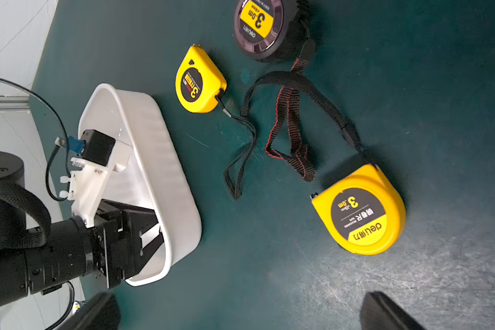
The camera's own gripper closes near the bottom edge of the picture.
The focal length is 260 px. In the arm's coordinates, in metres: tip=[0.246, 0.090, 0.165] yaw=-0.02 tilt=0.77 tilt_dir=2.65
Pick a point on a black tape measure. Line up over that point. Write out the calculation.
Black tape measure: pixel (273, 11)
Going straight down, the gripper lands at: (350, 214)
Gap right in the picture ≈ -0.061 m
Gap up in the picture ≈ 0.143 m
Picture right, in the arm's axes = (cos(yaw), sin(yaw)) = (cos(-0.02), sin(-0.02)) = (1.000, -0.020)
Picture up, in the arm's axes = (-sin(yaw), cos(yaw)) = (0.020, 1.000)
Move = gap right × picture right + gap up × picture up = -0.061 × (1.000, -0.020) + 0.143 × (0.020, 1.000) = (-0.058, 0.144) m
New position = tip + move = (0.246, 0.090) + (-0.058, 0.144) = (0.188, 0.234) m
Length of the move = √((-0.058)² + 0.144²) = 0.155 m
Lined up before the move (within 0.02 m)? 0.155 ≥ 0.02, so no
